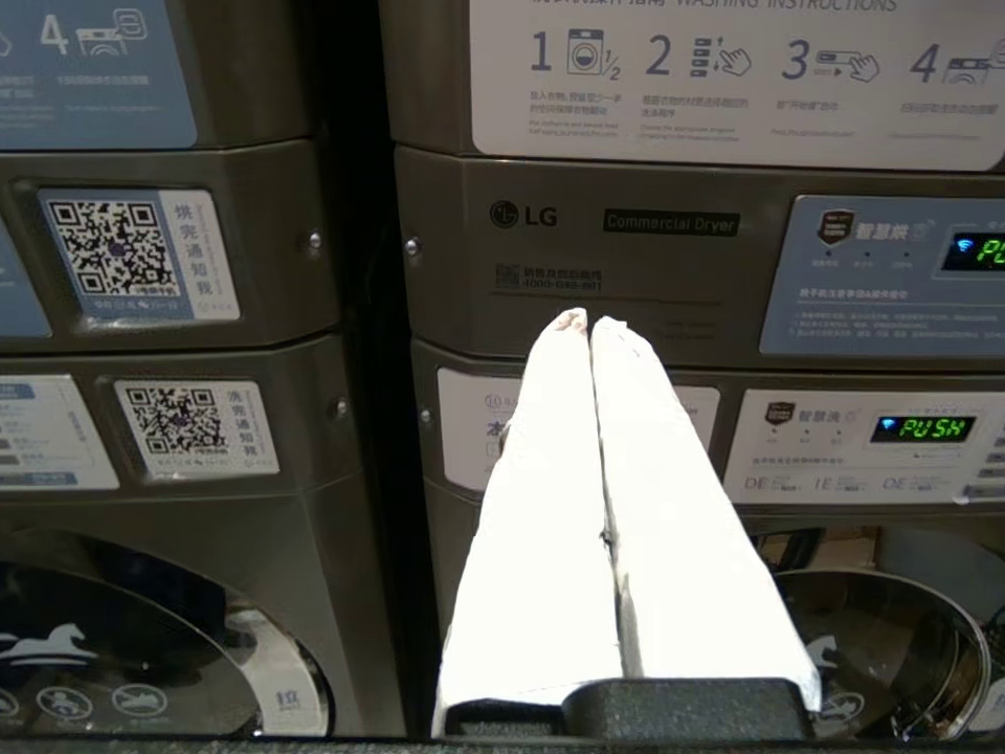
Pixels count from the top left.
Would the centre of the photo get closer to the QR code label at <197, 420> if the QR code label at <197, 420> were nudged slightly leftward? Answer in JSON. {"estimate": "no"}
Of the QR code label at <197, 420> and the white instruction label at <756, 82>, how many sit further right in the photo than the white instruction label at <756, 82>: none or one? Answer in JSON. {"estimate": "none"}
